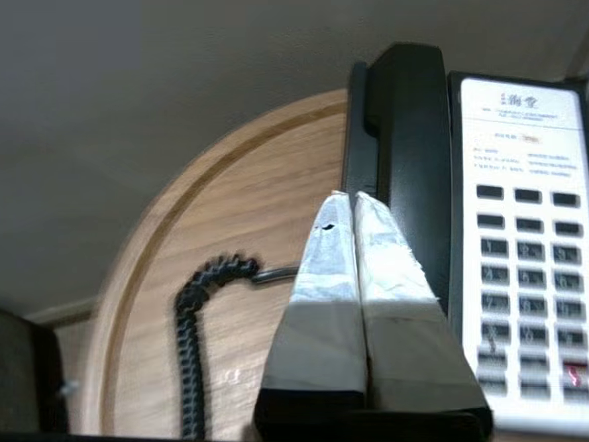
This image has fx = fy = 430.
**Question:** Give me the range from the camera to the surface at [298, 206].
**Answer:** About 31.2 cm

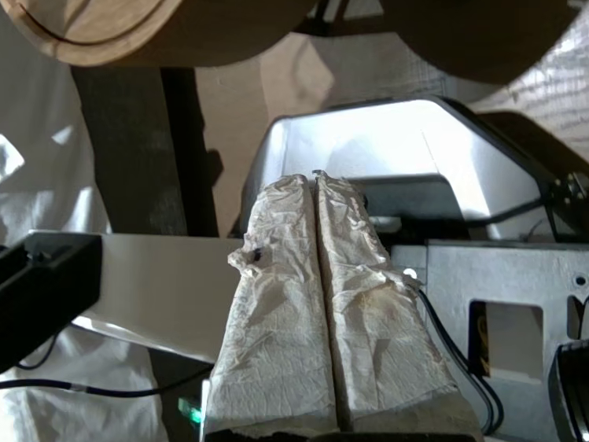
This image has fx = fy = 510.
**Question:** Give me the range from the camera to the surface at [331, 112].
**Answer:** About 72.5 cm

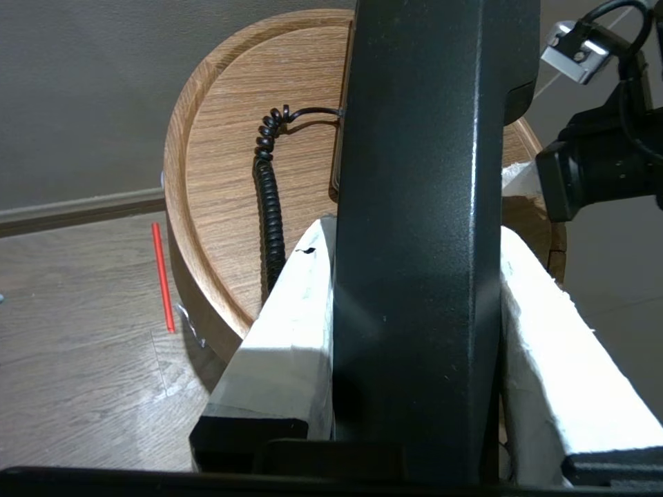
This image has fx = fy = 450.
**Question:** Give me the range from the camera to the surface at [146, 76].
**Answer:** About 64.5 cm

